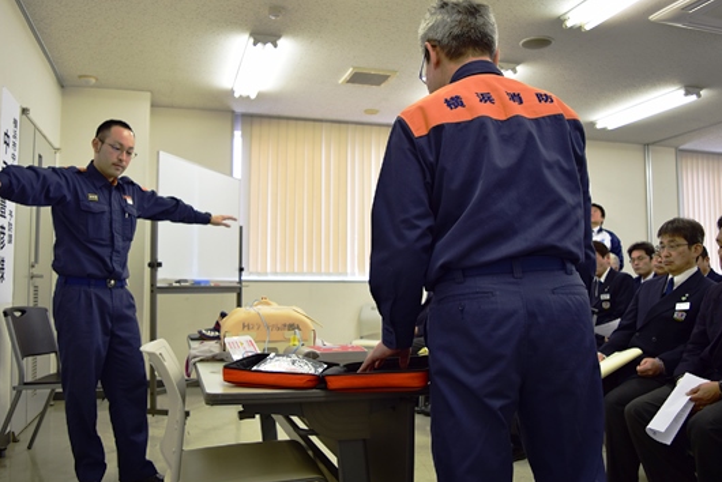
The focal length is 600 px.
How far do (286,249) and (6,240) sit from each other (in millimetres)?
3314

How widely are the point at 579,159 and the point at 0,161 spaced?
3257 millimetres

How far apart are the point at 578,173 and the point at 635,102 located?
530 cm

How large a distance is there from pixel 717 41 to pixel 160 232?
4.61 metres

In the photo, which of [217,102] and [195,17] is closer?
[195,17]

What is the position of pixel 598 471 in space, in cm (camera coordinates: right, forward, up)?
(52, 133, -51)

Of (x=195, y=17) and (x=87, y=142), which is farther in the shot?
(x=87, y=142)

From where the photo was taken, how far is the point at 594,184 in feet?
25.5

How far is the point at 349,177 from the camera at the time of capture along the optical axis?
6855 mm

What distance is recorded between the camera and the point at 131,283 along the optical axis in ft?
18.5

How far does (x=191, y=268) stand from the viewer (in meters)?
5.36

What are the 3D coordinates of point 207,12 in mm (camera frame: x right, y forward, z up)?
(-1055, 4147, 1569)

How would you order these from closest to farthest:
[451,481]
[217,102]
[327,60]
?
[451,481] < [327,60] < [217,102]

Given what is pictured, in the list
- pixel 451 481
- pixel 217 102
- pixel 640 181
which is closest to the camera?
pixel 451 481

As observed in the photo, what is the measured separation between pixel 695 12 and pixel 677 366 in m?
2.01

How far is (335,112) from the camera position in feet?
21.3

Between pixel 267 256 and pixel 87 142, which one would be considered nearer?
pixel 87 142

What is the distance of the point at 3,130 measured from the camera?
3499mm

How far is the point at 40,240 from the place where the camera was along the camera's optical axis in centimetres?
451

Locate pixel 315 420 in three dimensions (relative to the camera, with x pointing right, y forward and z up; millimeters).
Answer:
(-112, 1466, -438)

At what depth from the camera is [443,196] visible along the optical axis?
139cm

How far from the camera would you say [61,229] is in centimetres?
275

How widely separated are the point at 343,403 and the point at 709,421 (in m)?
1.49
